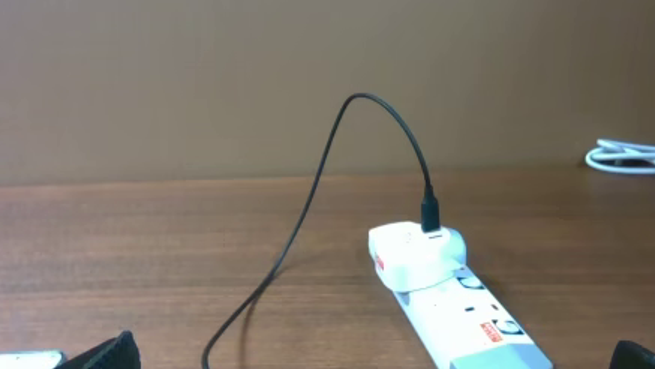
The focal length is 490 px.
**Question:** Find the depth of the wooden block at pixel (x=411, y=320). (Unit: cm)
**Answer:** Not in the image

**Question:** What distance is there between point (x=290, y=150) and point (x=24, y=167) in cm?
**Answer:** 34.6

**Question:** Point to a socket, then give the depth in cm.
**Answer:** (x=475, y=336), 31.5 cm

